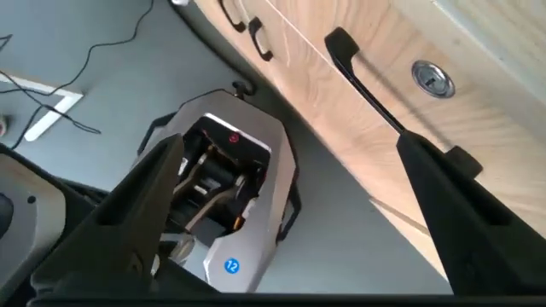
farther from camera (the surface at (394,71) vs the surface at (170,54))	The surface at (170,54).
depth order the surface at (198,64) vs the surface at (496,113) - farther	The surface at (198,64).
the surface at (195,40) depth	101.3 centimetres.
the surface at (394,71) → the surface at (195,66) length	96.3 centimetres.
straight-line distance the surface at (198,64) to the surface at (195,40)	9.0 centimetres.
dist the surface at (166,35) to the surface at (496,113)	110.9 centimetres.
the surface at (195,66) z-depth	100.7 centimetres.
